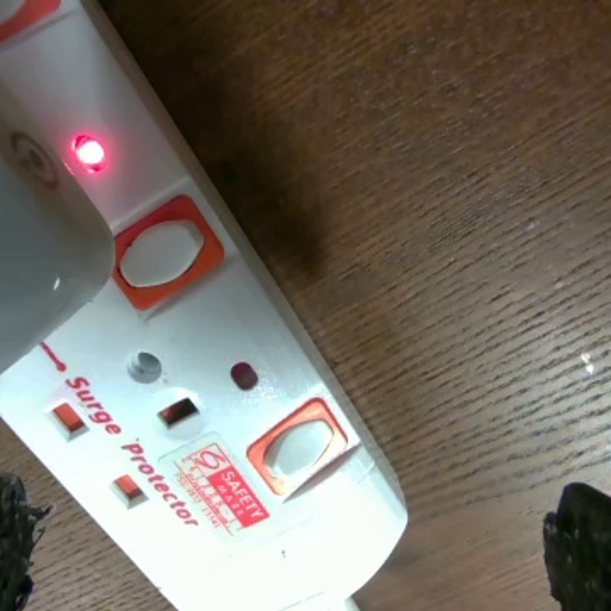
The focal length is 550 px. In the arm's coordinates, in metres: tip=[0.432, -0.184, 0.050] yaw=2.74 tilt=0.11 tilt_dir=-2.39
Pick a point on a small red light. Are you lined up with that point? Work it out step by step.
Small red light: pixel (87, 146)
Spot straight below the gripper: (289, 413)
Gap right in the picture ≈ -0.038 m
Gap up in the picture ≈ 0.059 m
Picture right, in the arm's axes = (cos(yaw), sin(yaw)) = (cos(2.74), sin(2.74)) = (-0.920, 0.391)
Picture up, in the arm's axes = (-sin(yaw), cos(yaw)) = (-0.391, -0.920)
Move = gap right * picture right + gap up * picture up = -0.038 * (-0.920, 0.391) + 0.059 * (-0.391, -0.920) = (0.012, -0.069) m
New position = tip + move = (0.432, -0.184) + (0.012, -0.069) = (0.444, -0.253) m
Distance to move = sqrt(0.012^2 + (-0.069)^2) = 0.070 m
Lined up (within 0.02 m)? 0.070 >= 0.02, so no
